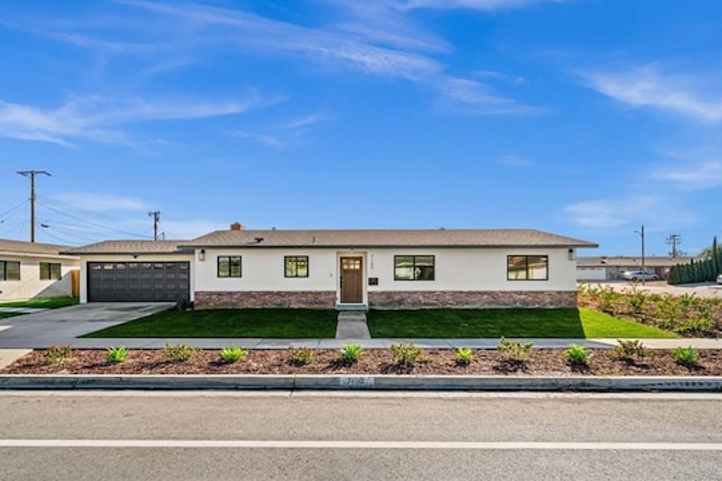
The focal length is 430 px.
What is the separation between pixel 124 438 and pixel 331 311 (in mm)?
12274

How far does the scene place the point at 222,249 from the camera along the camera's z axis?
59.0 ft

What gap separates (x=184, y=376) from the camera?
725cm

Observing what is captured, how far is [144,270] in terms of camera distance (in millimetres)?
21375

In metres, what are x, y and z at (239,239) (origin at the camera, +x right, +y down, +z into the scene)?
(-5.46, 0.00, 19.20)

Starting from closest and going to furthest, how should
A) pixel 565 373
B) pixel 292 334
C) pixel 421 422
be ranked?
pixel 421 422, pixel 565 373, pixel 292 334

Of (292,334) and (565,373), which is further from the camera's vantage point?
(292,334)

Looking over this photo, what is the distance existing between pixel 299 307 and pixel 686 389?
13353 mm

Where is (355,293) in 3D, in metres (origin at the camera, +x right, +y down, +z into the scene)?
(-0.25, 2.31, 18.63)

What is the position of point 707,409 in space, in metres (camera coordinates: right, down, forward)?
(4.83, 2.37, 6.14)

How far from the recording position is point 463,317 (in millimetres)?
15585

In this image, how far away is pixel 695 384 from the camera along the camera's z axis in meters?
7.20

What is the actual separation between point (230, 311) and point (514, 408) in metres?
12.9

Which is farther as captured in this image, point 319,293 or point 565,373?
point 319,293

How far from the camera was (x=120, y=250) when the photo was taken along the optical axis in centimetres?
2141

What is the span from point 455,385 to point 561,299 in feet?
42.7

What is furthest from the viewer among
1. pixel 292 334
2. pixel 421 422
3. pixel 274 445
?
pixel 292 334

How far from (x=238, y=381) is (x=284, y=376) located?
778mm

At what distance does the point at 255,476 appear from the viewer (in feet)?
12.7

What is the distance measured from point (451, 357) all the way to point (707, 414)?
4029 millimetres

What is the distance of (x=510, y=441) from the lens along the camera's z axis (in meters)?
4.81

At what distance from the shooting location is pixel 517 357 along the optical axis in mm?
8490
